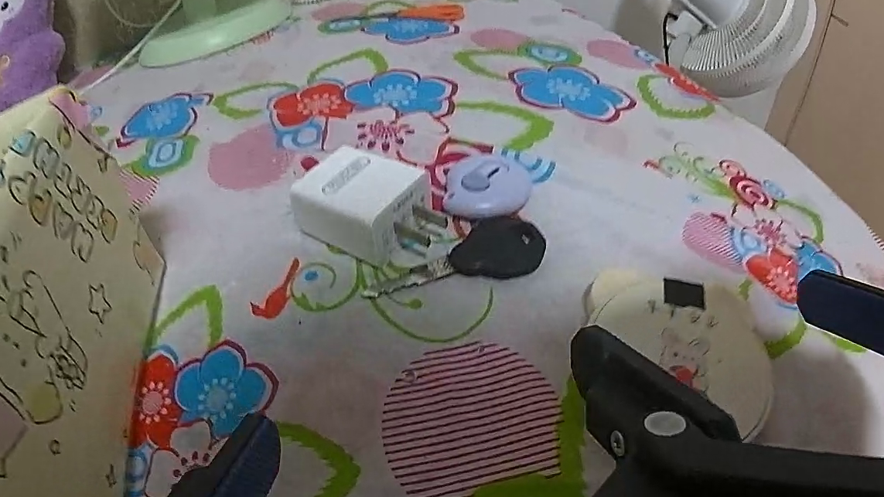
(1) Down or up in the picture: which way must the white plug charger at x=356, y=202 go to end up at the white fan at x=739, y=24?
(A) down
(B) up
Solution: B
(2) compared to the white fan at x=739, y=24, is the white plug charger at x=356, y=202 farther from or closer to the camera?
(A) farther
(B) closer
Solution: B
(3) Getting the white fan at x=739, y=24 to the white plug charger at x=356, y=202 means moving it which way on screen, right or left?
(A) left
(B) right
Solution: A
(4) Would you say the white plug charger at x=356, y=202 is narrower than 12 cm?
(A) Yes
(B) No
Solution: A
